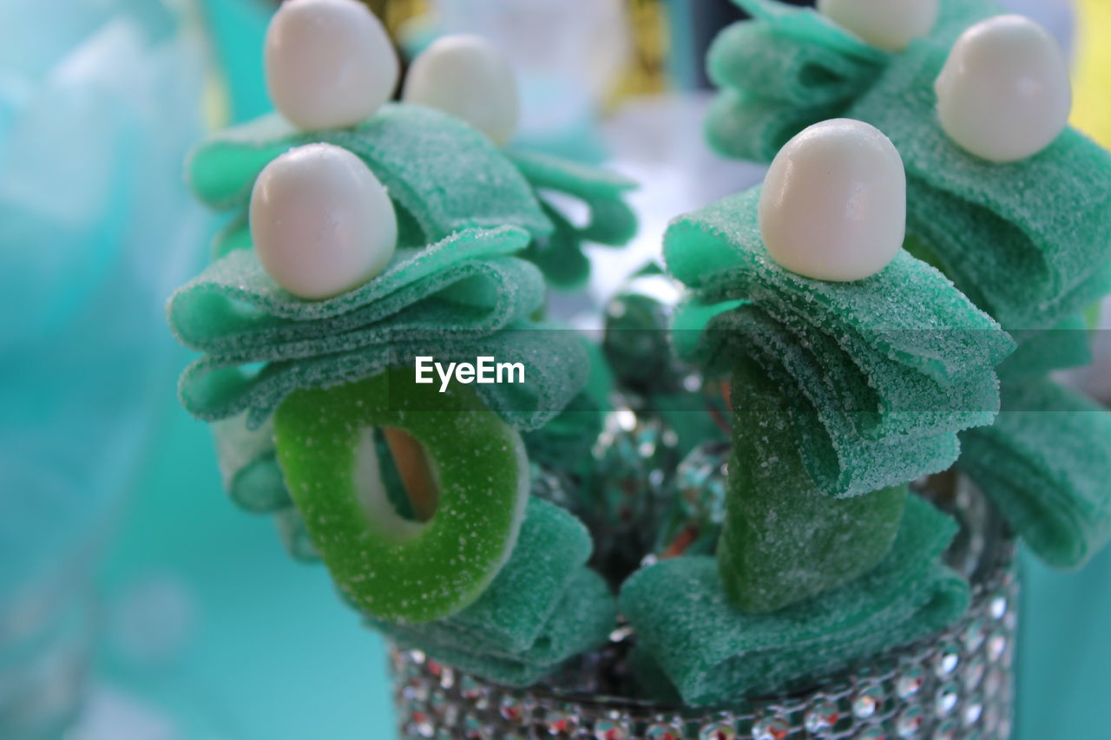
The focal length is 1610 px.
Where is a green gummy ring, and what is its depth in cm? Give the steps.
Position in the image: (365, 509)
Edges: (297, 391), (492, 578)
Size in pixels = √((492 - 297)² + (578 - 391)²) = 270 px
Actual size ≈ 4.0 cm
Distance from the camera = focal length × actual size / size in pixels = 1610 × 4.0 / 270 = 23.9 cm
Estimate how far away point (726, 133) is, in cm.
28.3
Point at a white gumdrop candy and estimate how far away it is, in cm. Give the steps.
Position in the image: (834, 202)
Edges: (814, 277), (857, 121)
Size in pixels = √((857 - 814)² + (277 - 121)²) = 162 px
Actual size ≈ 2.1 cm
Distance from the camera = focal length × actual size / size in pixels = 1610 × 2.1 / 162 = 20.9 cm
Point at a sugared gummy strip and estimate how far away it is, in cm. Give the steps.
Position in the image: (397, 158)
Edges: (197, 147), (530, 188)
Size in pixels = √((530 - 197)² + (188 - 147)²) = 336 px
Actual size ≈ 5.3 cm
Distance from the camera = focal length × actual size / size in pixels = 1610 × 5.3 / 336 = 25.4 cm
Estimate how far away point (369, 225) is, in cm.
22.4
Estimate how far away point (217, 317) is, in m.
0.23
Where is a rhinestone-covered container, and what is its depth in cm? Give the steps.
Position in the image: (826, 712)
Edges: (400, 730), (1014, 650)
Size in pixels = √((1014 - 400)² + (730 - 650)²) = 619 px
Actual size ≈ 9.7 cm
Distance from the camera = focal length × actual size / size in pixels = 1610 × 9.7 / 619 = 25.2 cm
